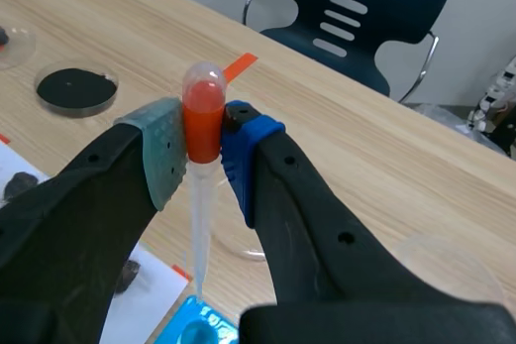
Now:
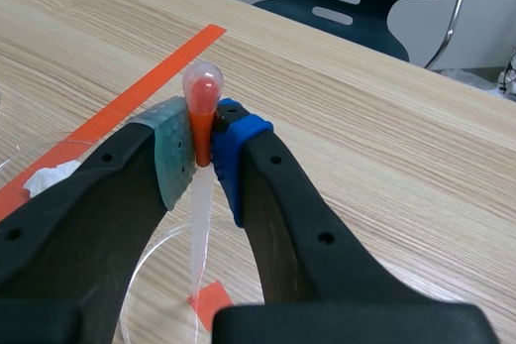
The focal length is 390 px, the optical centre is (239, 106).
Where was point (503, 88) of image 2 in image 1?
[471, 125]
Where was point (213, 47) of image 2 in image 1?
[249, 69]
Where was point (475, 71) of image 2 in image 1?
[449, 108]
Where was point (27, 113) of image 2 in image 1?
[135, 100]
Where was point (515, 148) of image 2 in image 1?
[441, 155]
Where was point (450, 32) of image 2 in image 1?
[423, 72]
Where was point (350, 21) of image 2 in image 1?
[344, 54]
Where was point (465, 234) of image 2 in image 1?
[400, 199]
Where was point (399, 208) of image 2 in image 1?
[362, 180]
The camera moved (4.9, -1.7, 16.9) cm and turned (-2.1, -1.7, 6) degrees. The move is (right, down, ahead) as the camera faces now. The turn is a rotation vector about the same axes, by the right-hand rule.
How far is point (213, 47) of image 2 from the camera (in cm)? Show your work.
Match in image 1: (249, 69)
Lens distortion: small
With the camera's turn undone = (249, 69) rotated by (2.1, 1.7, -6) degrees = (256, 53)
Disparity in x = 256 − 213 = 43 px
Pixels from centre = 256 − 239 = 17 px
Depth = (focal length × move right − pixels from centre × move ahead) ÷ disparity = (390 × 4.9 − 17 × 16.9) ÷ 43 = (1911 − 287.3) ÷ 43 = 1623.7 ÷ 43 = 37.8 cm
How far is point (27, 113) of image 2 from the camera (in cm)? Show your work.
Match in image 1: (135, 100)
Lens distortion: small
With the camera's turn undone = (135, 100) rotated by (2.1, 1.7, -6) degrees = (146, 96)
Disparity in x = 146 − 27 = 119 px
Pixels from centre = 146 − 239 = -93 px
Depth = (focal length × move right − pixels from centre × move ahead) ÷ disparity = (390 × 4.9 − (-93) × 16.9) ÷ 119 = (1911 − (-1571.7)) ÷ 119 = 3482.7 ÷ 119 = 29.3 cm
